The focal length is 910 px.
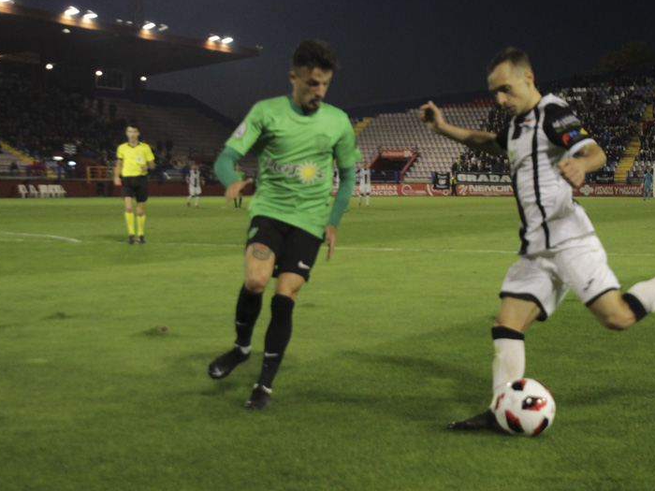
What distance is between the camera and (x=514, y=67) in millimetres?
4504

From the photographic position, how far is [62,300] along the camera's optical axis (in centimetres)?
889

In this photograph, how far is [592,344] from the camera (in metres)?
6.38

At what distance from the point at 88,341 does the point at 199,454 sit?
2961mm

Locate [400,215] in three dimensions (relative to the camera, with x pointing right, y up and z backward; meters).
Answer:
(2.18, 0.89, -26.98)

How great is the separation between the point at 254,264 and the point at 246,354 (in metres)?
0.69

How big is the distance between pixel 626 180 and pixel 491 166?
887cm

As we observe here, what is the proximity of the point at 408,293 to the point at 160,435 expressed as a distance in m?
5.24

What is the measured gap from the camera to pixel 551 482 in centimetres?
352

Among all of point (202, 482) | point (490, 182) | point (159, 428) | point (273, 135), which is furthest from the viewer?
point (490, 182)

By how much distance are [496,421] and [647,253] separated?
10035mm

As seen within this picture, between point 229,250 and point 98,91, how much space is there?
60423 millimetres

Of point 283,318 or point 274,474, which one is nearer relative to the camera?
point 274,474

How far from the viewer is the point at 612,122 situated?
197 ft

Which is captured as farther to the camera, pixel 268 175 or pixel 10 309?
pixel 10 309

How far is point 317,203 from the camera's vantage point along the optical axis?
5.38m

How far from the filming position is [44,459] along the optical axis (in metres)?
3.92

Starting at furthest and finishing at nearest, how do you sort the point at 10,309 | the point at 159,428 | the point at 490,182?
the point at 490,182 > the point at 10,309 > the point at 159,428

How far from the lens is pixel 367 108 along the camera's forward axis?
247 ft

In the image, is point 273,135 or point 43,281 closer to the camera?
point 273,135

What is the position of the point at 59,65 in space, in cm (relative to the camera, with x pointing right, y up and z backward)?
(-1986, 1335, -6910)

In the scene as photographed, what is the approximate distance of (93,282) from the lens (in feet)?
33.9

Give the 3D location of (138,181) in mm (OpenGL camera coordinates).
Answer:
(-3275, 1111, -16149)
